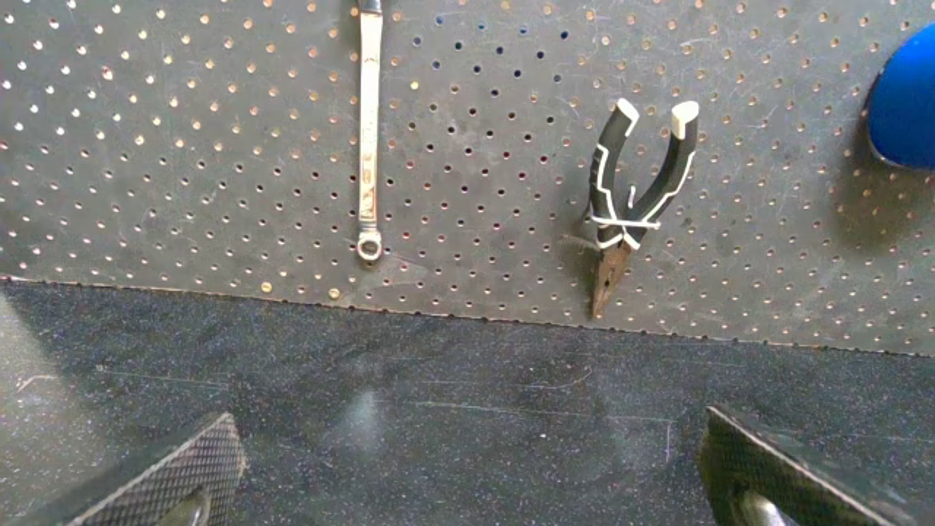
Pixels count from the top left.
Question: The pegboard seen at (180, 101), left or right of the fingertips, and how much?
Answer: 19.9 cm to the left, roughly.

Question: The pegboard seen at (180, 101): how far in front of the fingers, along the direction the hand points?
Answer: 24.3 cm more.

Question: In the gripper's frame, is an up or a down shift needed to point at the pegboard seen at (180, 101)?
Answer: Shift up.

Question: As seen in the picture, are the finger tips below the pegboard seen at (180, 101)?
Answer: Yes.

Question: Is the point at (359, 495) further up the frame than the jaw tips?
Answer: No.

